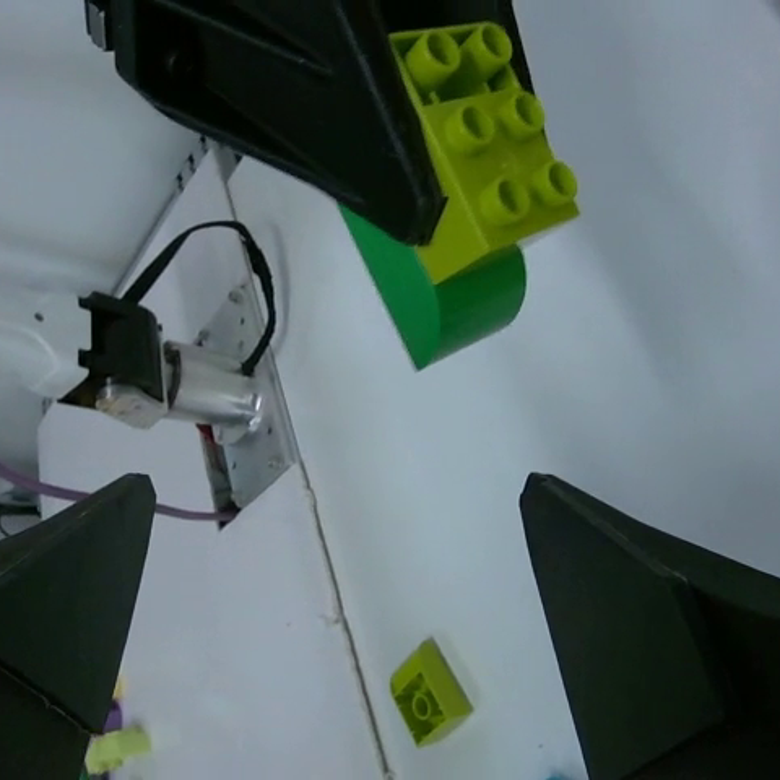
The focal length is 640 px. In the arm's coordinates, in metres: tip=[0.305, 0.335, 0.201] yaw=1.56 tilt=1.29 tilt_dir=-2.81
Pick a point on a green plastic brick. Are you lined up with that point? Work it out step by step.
Green plastic brick: at (431, 702)
Where the gripper would land, going straight down: (694, 530)
Gap right in the image ~ -0.149 m
Gap up in the image ~ -0.088 m
Image right, in the arm's axes = (cos(yaw), sin(yaw)) = (cos(1.56), sin(1.56)) = (0.011, 1.000)
Image up, in the arm's axes = (-sin(yaw), cos(yaw)) = (-1.000, 0.011)
Move = gap right * image right + gap up * image up = -0.149 * (0.011, 1.000) + (-0.088) * (-1.000, 0.011) = (0.086, -0.150) m
Target = tip + move = (0.305, 0.335) + (0.086, -0.150) = (0.391, 0.185) m
Distance to move = sqrt(0.086**2 + (-0.150)**2) = 0.173 m
Lined up (within 0.02 m)? 0.173 >= 0.02, so no
